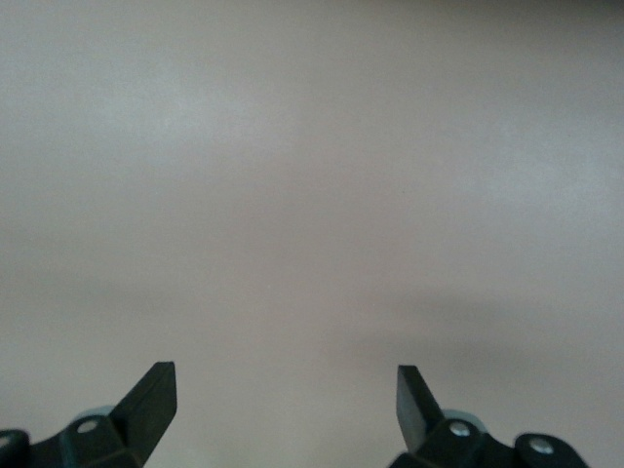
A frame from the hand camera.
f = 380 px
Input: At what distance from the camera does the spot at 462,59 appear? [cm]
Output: 51.6 centimeters
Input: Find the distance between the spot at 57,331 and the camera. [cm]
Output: 57.4 centimeters
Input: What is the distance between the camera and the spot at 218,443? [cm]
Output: 59.4 centimeters
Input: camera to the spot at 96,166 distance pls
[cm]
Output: 54.1 centimeters
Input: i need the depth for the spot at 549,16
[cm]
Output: 50.8 centimeters
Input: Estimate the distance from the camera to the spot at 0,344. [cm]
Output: 57.8 centimeters
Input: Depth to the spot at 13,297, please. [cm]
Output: 56.8 centimeters
